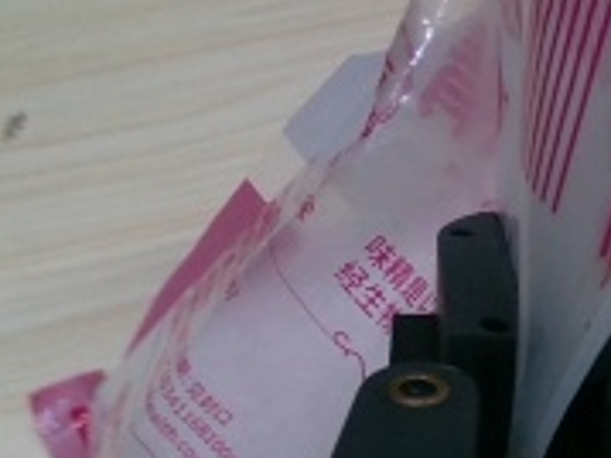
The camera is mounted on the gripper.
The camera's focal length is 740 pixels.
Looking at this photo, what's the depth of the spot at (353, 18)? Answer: Roughly 32.6 centimetres from the viewpoint.
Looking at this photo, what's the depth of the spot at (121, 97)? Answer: Roughly 30.1 centimetres from the viewpoint.
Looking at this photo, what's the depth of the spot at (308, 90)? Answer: Roughly 29.7 centimetres from the viewpoint.
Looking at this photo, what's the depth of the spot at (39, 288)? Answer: Roughly 24.5 centimetres from the viewpoint.
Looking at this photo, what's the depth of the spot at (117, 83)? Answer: Roughly 30.6 centimetres from the viewpoint.
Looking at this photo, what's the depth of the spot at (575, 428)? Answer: Roughly 7.8 centimetres from the viewpoint.
